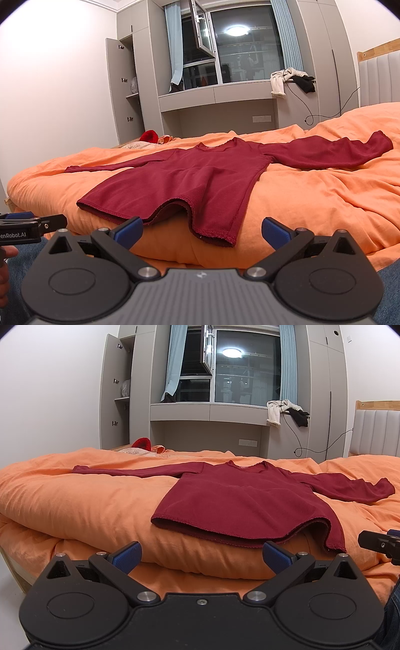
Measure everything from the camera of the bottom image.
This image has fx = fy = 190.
Give the depth of the spot at pixel column 186, row 559 relative to the camera. Roughly is fine. Use a full sentence.
The depth at the spot at pixel column 186, row 559 is 265 mm.
Checking: how far is the spot at pixel column 343, row 476 from the orange duvet @ column 87, row 504? Roughly is fine. Use a full sentence.
The distance of the spot at pixel column 343, row 476 from the orange duvet @ column 87, row 504 is about 756 mm.
What's the distance from my viewpoint to the orange duvet @ column 87, row 504? Roughly is fine. Use a full sentence.
The depth at the orange duvet @ column 87, row 504 is 285 mm.
Distance of the spot at pixel column 186, row 559 relative to the spot at pixel column 47, row 491? Roughly is fine. Use a full sentence.
The direct distance between the spot at pixel column 47, row 491 and the spot at pixel column 186, row 559 works out to 329 mm.
